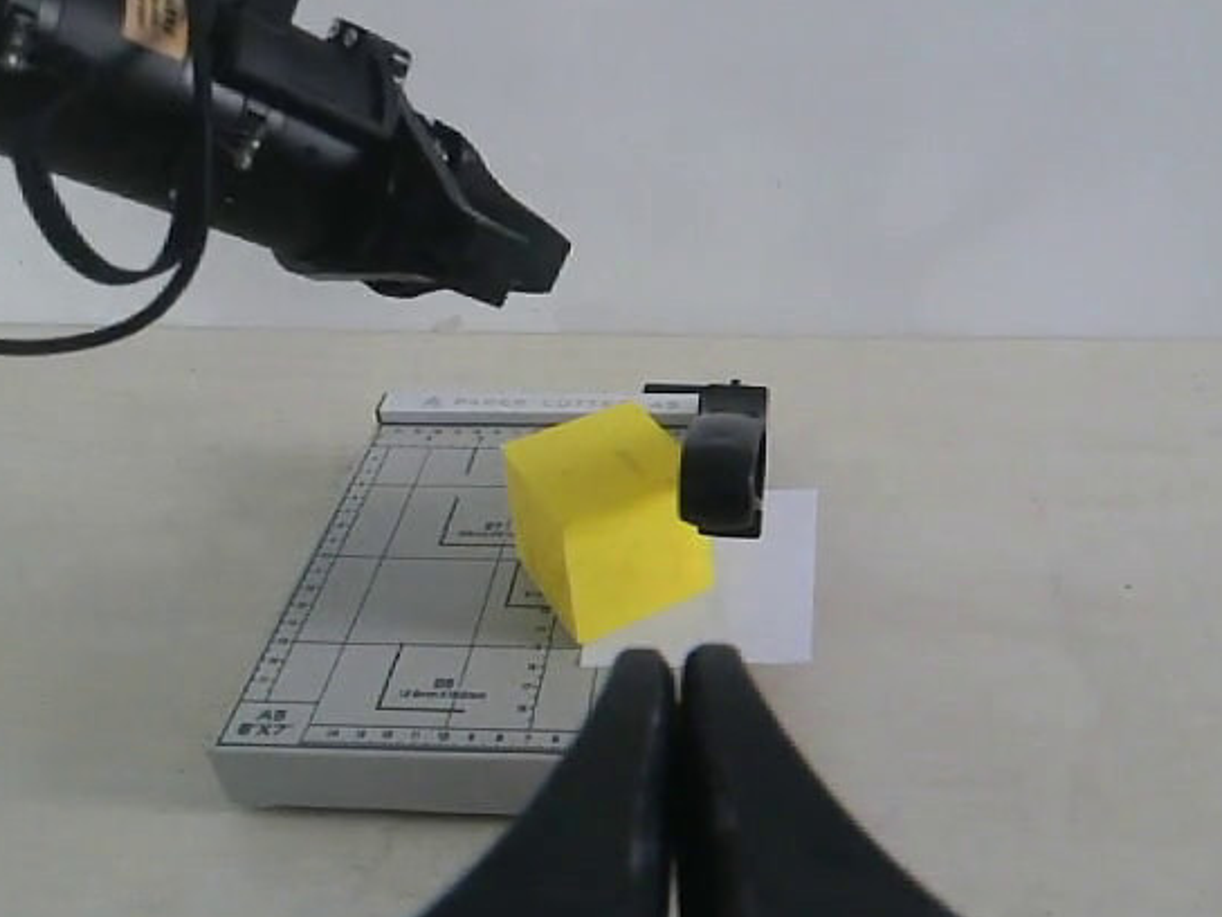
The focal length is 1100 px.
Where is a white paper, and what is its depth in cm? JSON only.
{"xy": [755, 612], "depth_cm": 46.5}
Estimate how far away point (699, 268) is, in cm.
67.9
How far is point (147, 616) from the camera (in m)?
0.508
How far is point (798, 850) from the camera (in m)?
0.078
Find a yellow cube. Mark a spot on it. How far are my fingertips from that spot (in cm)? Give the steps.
Where the fingertips would meet: at (679, 722), depth ≈ 12.0 cm
Yellow cube: at (609, 554), depth ≈ 41.3 cm
Ahead = object depth − fingertip depth = 41.3 − 12.0 = 29.3 cm
Right of the fingertips ≈ -2.7 cm
Down from the fingertips ≈ 1.5 cm
Distance = √(ahead² + right² + down²) = √(29.3² + (-2.7)² + 1.5²) = 29.5 cm
